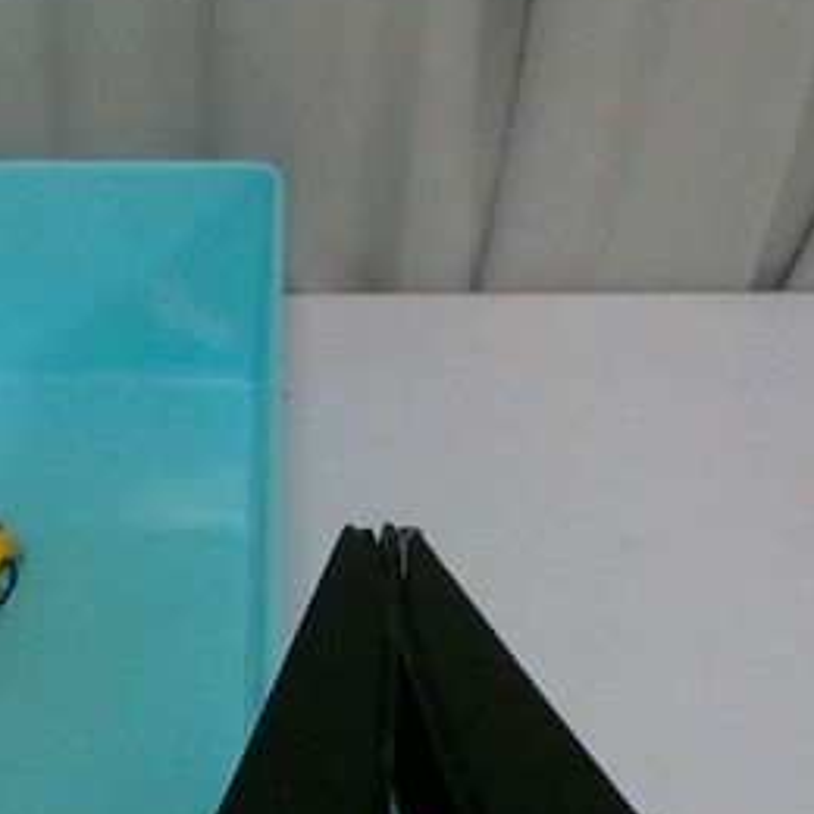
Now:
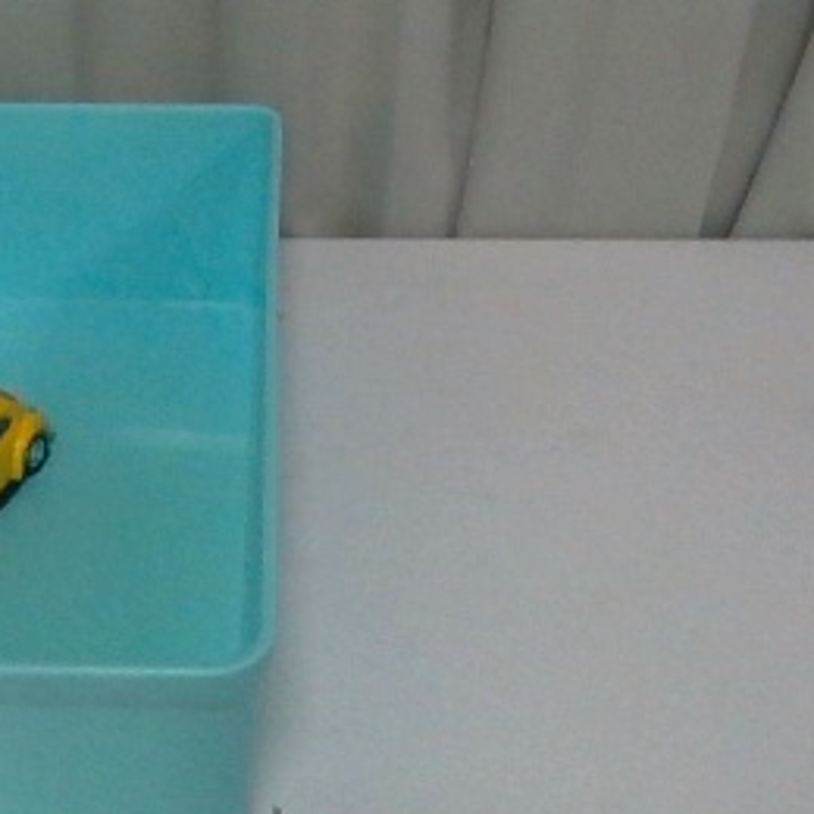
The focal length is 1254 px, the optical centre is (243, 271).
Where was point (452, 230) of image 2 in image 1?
[476, 282]
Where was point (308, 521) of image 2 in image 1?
hidden
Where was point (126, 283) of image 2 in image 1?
[109, 357]
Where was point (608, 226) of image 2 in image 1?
[650, 279]
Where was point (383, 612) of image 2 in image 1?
hidden
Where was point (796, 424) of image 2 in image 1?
out of view
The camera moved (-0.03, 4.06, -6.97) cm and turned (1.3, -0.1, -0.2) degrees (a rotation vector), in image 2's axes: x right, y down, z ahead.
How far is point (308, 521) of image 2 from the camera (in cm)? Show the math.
Same point in image 1: hidden, so can't triangulate
Estimated depth ≈ 47.2 cm
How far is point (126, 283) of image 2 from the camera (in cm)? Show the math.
Same point in image 1: (109, 357)
Lens distortion: small
With the camera's turn undone = (109, 357) rotated by (-1.3, 0.1, 0.2) degrees = (111, 385)
Disparity in y = 385 - 283 = 102 px
Pixels from centre = 385 - 271 = 114 px
Depth = (focal length · move down - pixels from centre · move ahead) / disparity = (1254 · 4.06 - 114 · (-6.97)) / 102 = (5091.24 - (-794.58)) / 102 = 5885.82 / 102 = 57.7 cm
